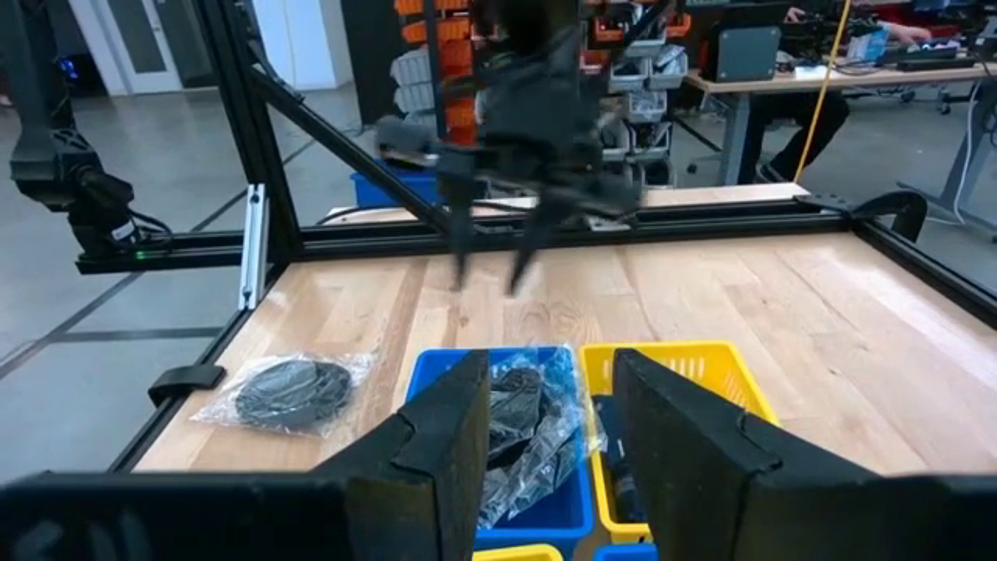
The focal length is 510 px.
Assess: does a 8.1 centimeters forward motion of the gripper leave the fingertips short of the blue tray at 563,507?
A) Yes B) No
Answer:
A
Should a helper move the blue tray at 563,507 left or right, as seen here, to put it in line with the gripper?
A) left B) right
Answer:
A
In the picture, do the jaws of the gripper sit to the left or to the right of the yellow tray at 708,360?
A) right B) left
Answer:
B
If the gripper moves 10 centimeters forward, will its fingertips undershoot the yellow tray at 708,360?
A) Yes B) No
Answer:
A
